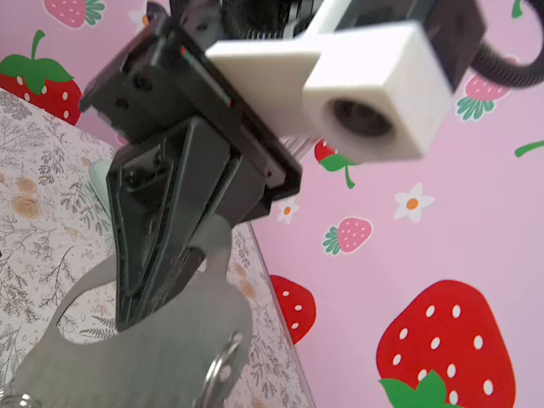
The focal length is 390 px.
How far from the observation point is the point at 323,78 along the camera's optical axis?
0.394 ft

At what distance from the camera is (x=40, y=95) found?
26.15 inches

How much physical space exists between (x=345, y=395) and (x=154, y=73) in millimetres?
609

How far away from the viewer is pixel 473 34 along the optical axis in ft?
0.416

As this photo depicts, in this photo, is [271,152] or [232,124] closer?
[232,124]

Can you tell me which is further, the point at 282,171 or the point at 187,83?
the point at 282,171

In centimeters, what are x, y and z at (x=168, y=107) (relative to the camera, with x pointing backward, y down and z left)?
(-15.1, -3.6, 4.2)

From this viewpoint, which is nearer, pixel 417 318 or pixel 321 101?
pixel 321 101

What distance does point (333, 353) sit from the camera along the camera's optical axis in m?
0.674

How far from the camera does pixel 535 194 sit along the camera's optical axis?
0.585 m

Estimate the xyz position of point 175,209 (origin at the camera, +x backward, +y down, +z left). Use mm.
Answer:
(-141, 2, 37)

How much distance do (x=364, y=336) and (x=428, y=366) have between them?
0.331ft

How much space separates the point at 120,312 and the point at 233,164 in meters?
0.073

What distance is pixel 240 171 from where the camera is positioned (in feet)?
0.532

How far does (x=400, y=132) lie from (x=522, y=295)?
515mm

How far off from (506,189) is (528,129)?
81 mm

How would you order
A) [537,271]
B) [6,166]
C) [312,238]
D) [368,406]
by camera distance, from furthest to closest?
[312,238], [368,406], [537,271], [6,166]

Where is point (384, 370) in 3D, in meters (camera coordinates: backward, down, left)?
(-0.609, 0.233, -0.158)

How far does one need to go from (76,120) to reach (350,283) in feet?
1.943

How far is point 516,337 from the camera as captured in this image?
0.532 metres

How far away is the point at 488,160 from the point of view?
642mm

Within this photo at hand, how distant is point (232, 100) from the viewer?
167 mm

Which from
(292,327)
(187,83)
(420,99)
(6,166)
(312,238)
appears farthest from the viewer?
(312,238)
